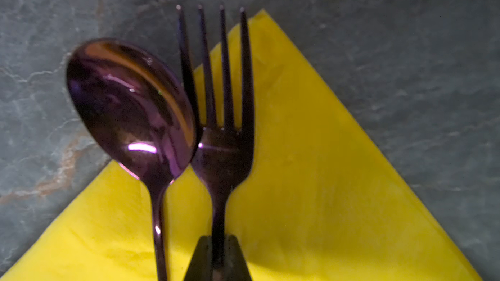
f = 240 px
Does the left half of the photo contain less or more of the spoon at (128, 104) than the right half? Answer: More
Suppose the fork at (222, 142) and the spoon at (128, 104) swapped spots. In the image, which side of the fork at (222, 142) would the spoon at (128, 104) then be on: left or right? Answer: Right
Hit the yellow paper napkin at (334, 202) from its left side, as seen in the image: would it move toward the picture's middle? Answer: No
